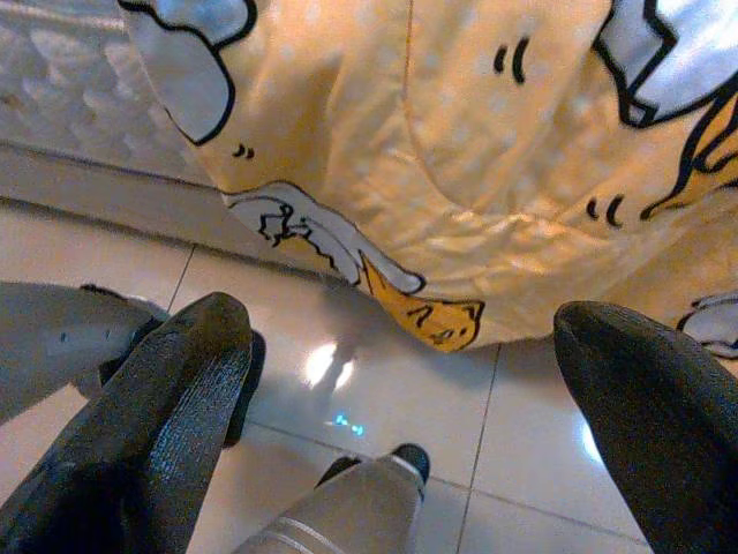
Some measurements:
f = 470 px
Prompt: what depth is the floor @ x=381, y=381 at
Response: about 28.1in

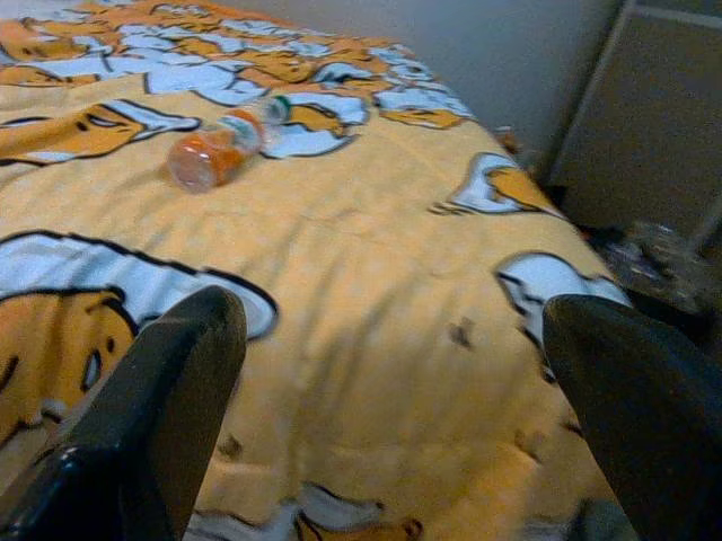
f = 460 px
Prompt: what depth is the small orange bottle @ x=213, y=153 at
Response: about 17.0in

